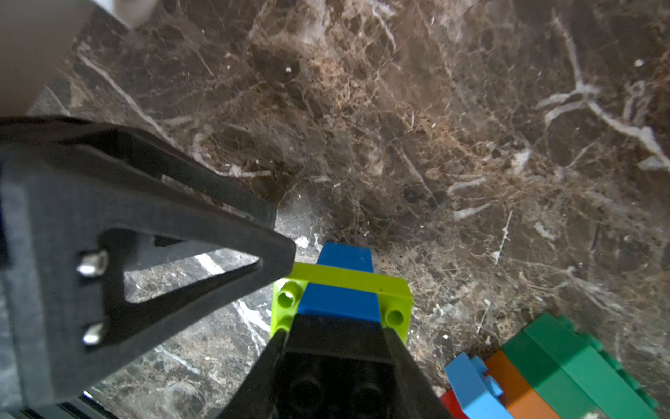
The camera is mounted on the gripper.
the blue brick at pixel <478, 391> distance from lens (mm) ... 142
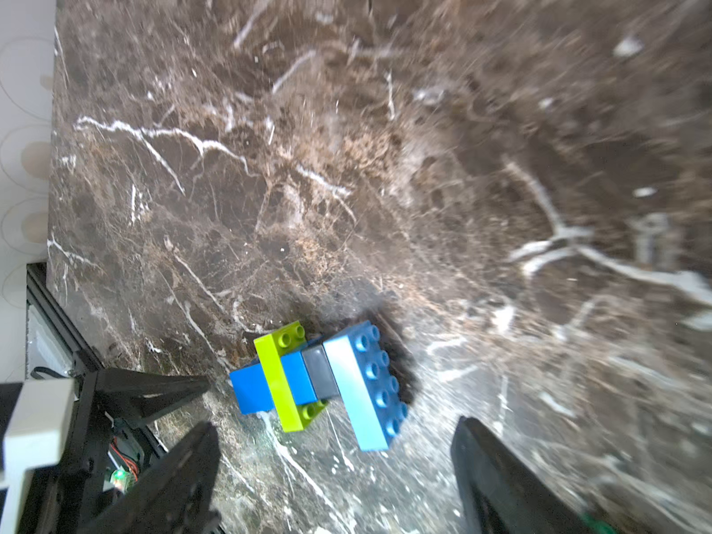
the blue brick at pixel <358, 358> distance from lens (mm) ... 174
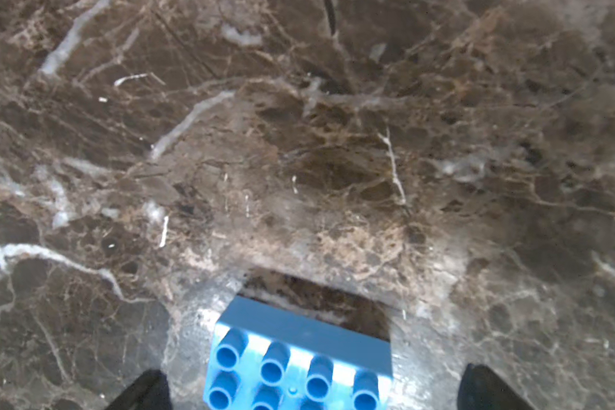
the blue brick distance from lens (mm) ... 121
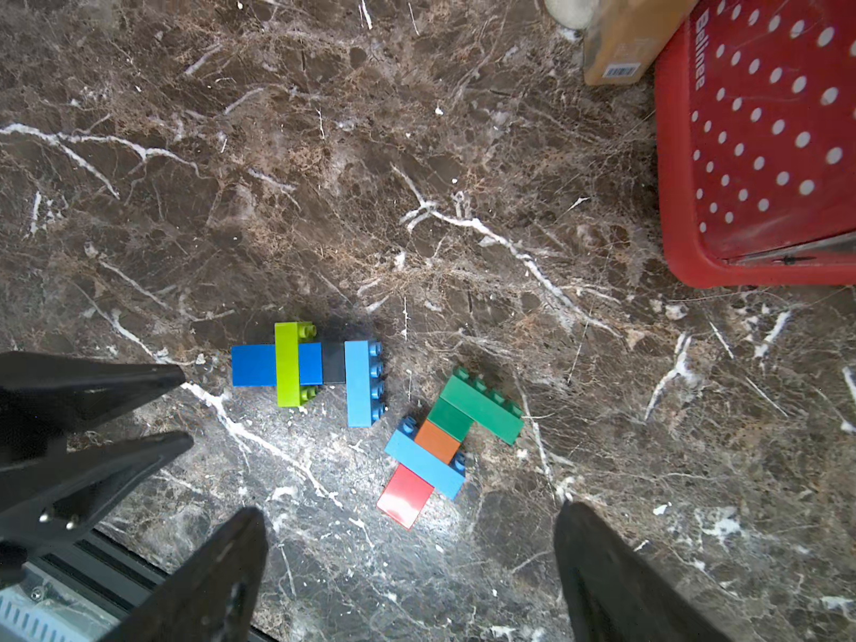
the blue brick at pixel <251, 357> distance from lens (mm) ... 296
